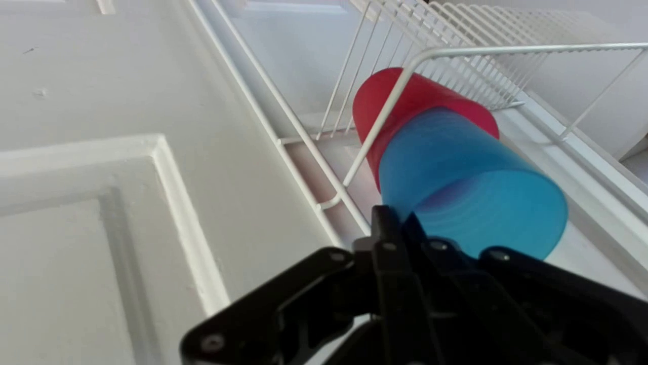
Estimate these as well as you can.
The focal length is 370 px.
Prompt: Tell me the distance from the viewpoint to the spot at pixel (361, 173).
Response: ~0.288 metres

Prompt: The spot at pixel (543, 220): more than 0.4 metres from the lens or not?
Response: no

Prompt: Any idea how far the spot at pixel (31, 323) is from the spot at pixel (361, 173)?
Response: ~0.213 metres

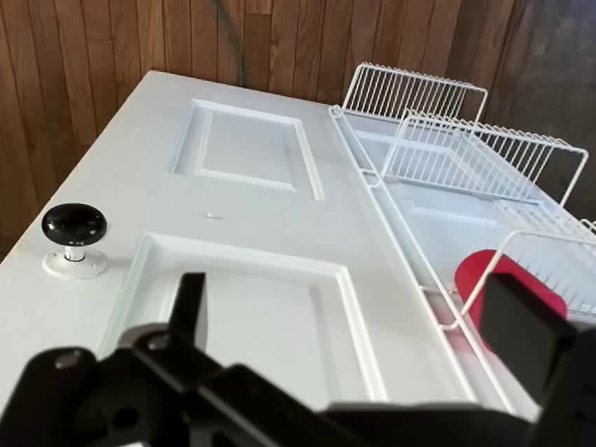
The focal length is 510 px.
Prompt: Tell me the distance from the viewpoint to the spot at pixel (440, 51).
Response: ~1.152 metres

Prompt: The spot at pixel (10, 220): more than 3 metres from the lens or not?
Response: no

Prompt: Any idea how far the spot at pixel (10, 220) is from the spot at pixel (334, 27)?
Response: ~0.940 metres

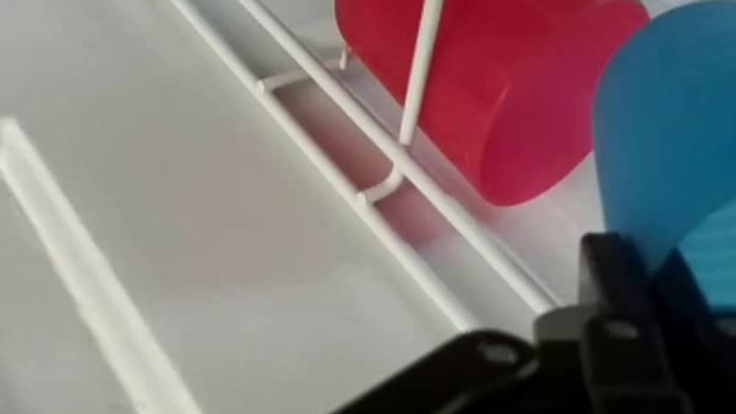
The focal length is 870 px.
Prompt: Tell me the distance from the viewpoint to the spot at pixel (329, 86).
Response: ~0.296 metres

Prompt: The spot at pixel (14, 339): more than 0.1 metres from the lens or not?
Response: yes

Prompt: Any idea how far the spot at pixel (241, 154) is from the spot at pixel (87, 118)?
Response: ~0.053 metres

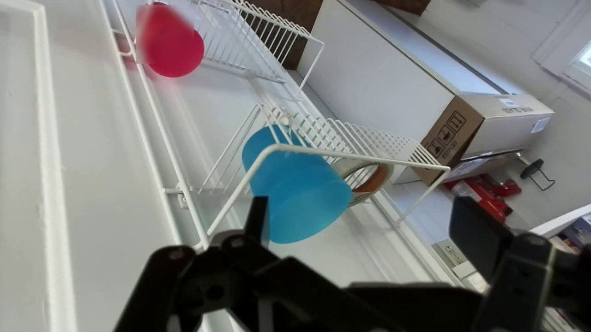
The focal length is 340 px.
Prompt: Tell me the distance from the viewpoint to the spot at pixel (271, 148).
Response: ~0.229 metres

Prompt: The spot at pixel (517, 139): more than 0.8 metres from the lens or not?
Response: yes

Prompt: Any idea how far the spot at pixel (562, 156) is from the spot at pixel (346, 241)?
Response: ~1.322 metres

